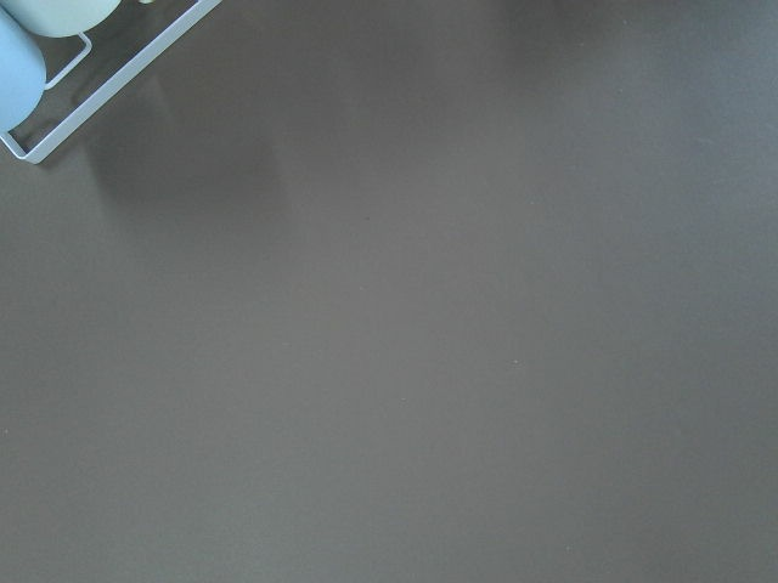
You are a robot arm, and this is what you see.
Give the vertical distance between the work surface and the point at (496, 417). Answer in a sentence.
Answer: Its height is 0.0 centimeters.
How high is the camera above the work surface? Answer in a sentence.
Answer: It's 37.0 centimeters up.
